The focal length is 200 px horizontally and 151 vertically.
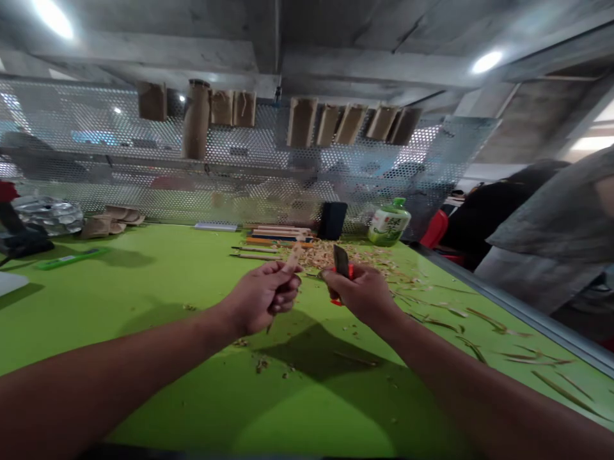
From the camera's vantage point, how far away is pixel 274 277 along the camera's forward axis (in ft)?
0.865

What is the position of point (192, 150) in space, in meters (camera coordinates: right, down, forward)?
(-0.306, -0.283, 0.498)

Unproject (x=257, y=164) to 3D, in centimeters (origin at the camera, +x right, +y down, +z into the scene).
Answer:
(-101.6, -174.8, 403.1)

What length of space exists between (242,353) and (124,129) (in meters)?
9.202

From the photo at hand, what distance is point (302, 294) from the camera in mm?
412

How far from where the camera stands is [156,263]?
41.2 cm

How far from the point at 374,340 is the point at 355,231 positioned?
58.6 cm

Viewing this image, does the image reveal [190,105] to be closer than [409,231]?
Yes

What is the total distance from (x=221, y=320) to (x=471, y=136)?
2.817ft

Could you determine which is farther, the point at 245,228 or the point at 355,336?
the point at 245,228

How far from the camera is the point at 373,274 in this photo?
29.8cm

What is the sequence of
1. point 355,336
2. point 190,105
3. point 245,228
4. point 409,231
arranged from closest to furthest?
point 355,336, point 190,105, point 245,228, point 409,231

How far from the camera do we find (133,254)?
0.427 metres

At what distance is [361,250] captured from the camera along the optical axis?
688 millimetres

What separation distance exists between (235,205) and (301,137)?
17.59 inches

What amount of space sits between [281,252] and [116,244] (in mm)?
464

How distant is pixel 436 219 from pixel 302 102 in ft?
4.747

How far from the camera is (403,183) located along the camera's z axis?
2.457 feet

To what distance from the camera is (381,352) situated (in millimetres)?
321

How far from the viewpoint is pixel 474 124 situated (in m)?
0.666

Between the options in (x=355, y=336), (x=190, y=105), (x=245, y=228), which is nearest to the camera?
(x=355, y=336)

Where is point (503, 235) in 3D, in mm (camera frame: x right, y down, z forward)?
(855, 34, 1119)
